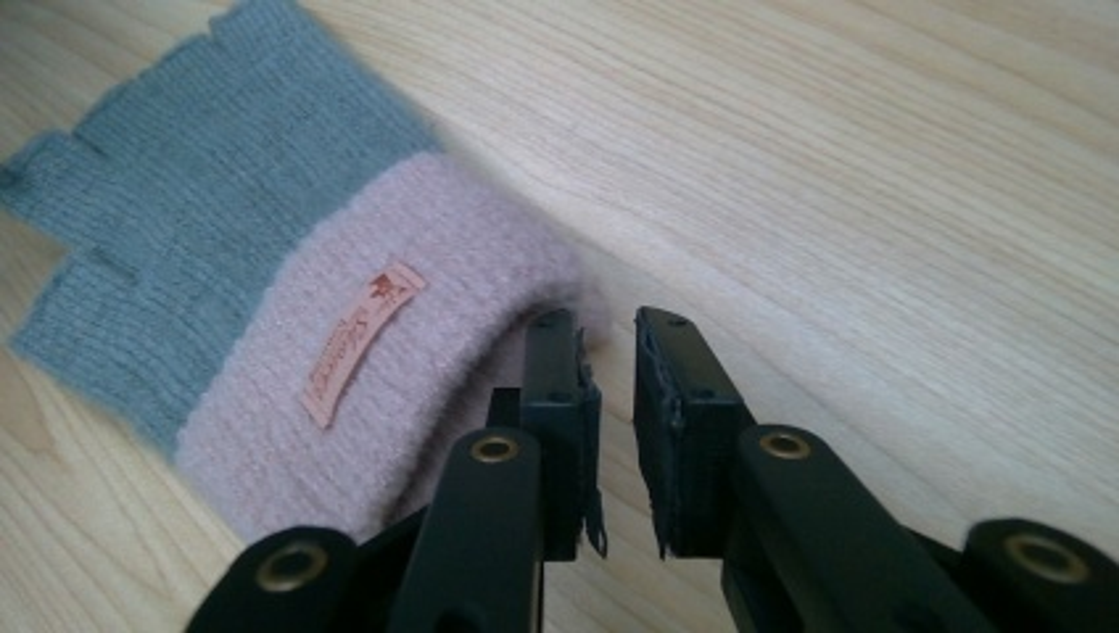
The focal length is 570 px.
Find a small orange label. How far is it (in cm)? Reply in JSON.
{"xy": [397, 283], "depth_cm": 10.2}
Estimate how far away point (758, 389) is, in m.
0.130
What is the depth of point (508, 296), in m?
0.099
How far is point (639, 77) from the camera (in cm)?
15.8
